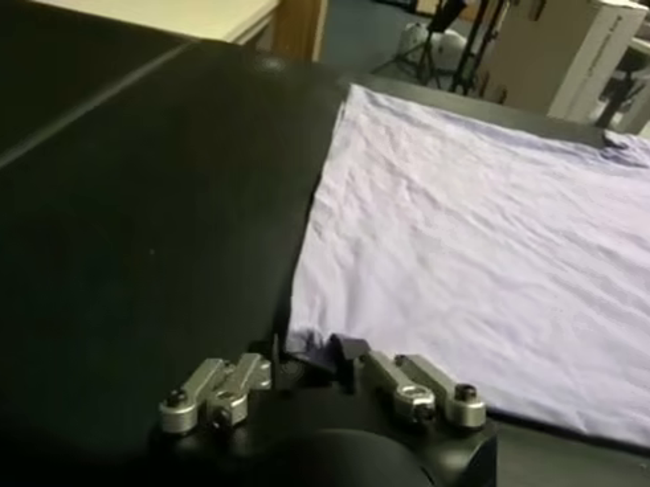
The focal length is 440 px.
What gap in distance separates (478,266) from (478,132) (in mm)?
253

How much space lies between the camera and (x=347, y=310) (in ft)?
0.900

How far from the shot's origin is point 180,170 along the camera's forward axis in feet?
1.133

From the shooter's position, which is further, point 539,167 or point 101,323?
point 539,167

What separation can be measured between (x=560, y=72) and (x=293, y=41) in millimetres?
746

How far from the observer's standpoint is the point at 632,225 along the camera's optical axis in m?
0.408

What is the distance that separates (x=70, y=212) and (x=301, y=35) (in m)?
0.950

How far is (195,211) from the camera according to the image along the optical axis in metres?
0.307

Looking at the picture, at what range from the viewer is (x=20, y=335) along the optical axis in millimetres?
200

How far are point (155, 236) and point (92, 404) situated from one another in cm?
12.0

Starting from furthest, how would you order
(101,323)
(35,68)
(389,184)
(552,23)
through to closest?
(552,23) > (35,68) > (389,184) > (101,323)

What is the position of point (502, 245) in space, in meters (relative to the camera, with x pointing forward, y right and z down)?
(0.341, 0.134, 0.002)

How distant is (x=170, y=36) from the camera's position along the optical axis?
23.32 inches

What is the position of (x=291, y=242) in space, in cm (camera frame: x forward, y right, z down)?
(30.1, -2.3, 0.0)

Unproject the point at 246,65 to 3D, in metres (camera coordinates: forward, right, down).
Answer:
(0.561, -0.103, -0.232)

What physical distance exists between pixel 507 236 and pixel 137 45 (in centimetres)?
49.9

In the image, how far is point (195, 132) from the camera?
15.68 inches

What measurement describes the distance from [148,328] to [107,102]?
29.3cm

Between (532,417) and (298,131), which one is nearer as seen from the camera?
(532,417)

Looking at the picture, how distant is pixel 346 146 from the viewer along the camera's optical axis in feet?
1.400

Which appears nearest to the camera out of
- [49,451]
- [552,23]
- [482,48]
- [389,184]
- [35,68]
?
[49,451]

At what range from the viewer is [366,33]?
13.819 feet

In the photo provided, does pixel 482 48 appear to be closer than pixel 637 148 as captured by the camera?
No
